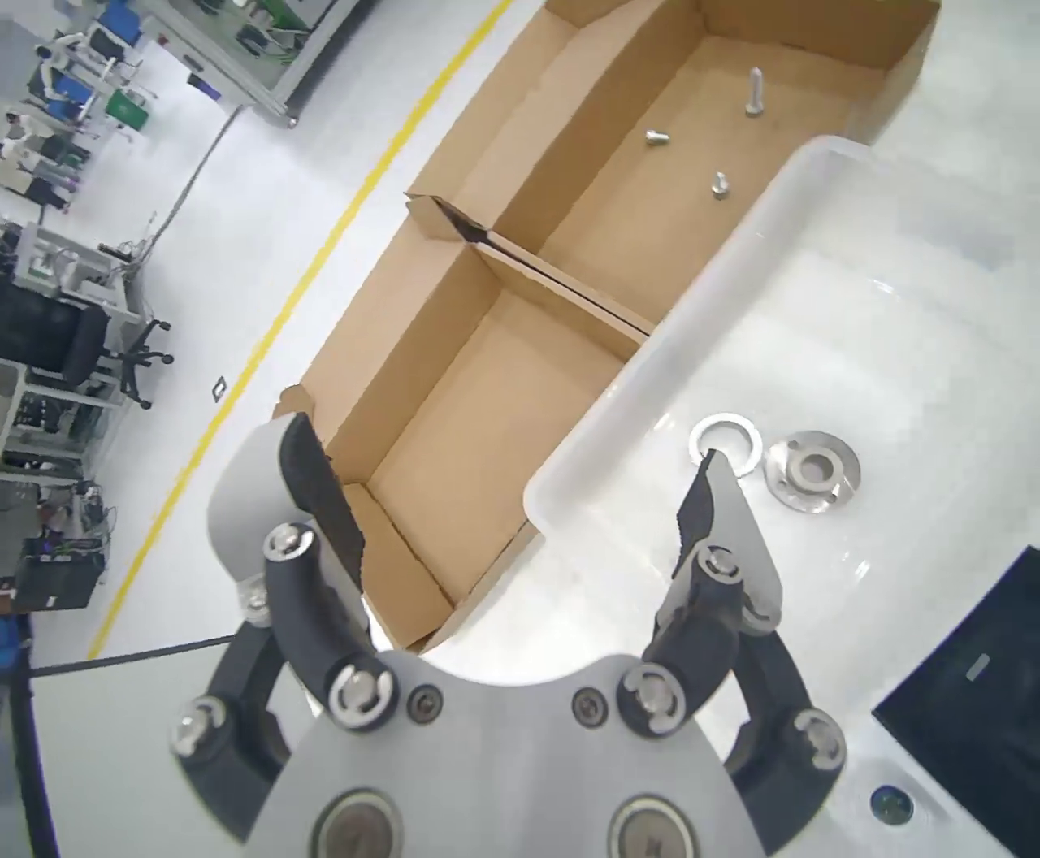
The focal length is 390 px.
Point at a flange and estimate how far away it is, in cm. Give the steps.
Pixel: (812, 471)
Endpoints: (802, 431), (822, 512)
Apparent span = sqrt((822 - 802)^2 + (512 - 431)^2) = 83 px
Real span ≈ 5.6 cm
Distance from the camera = focal length * real span / apparent span = 390 * 5.6 / 83 = 26.3 cm
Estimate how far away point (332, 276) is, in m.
1.837
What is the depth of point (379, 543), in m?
0.392
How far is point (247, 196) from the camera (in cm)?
243.0
